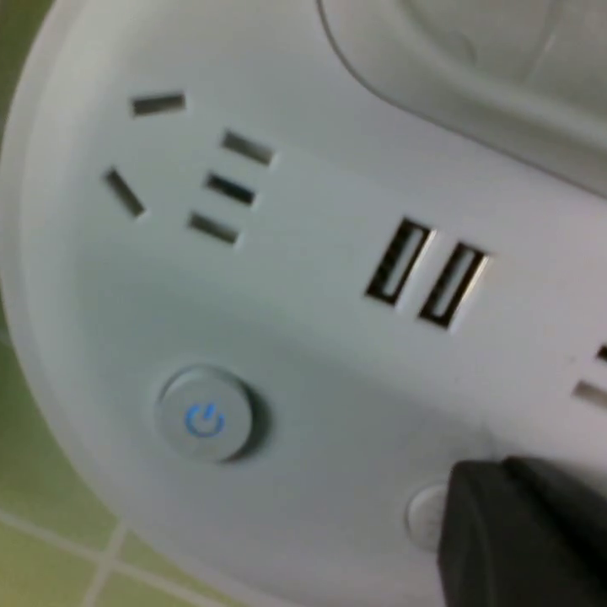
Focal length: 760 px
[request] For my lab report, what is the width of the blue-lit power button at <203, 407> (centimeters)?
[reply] 1.5
